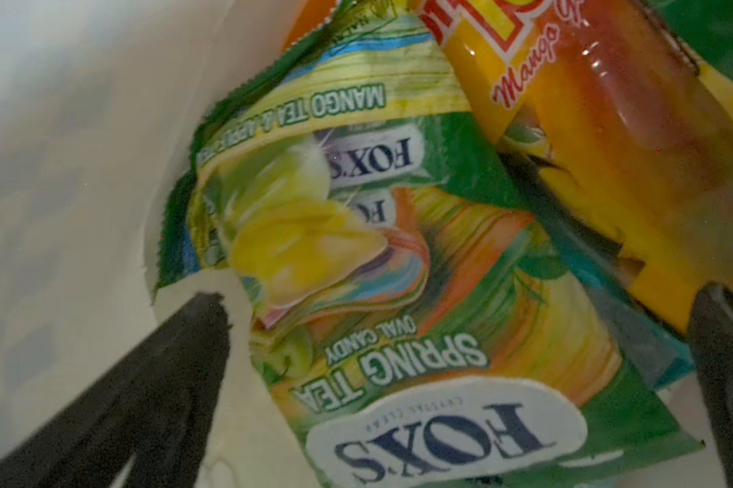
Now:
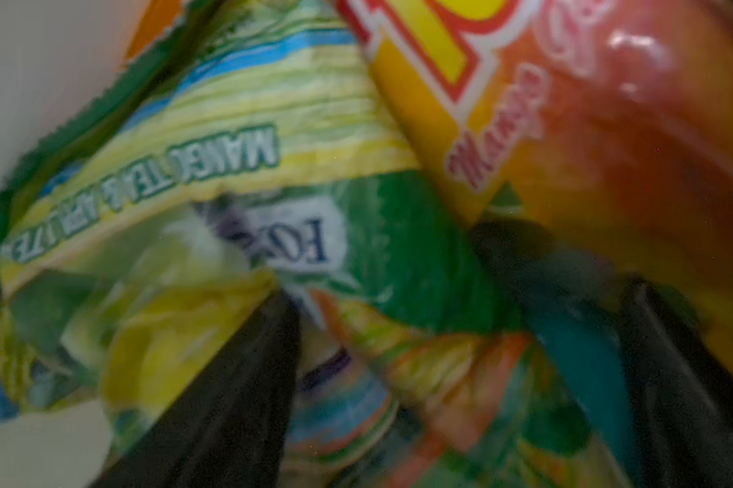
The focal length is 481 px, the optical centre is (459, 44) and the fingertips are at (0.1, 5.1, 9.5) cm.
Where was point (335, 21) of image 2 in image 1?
[418, 29]
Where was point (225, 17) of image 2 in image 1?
[350, 19]
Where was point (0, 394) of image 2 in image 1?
[192, 253]
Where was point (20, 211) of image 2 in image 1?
[208, 136]
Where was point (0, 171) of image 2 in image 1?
[203, 112]
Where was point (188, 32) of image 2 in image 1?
[329, 27]
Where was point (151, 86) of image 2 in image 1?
[298, 60]
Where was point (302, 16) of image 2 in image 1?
[397, 27]
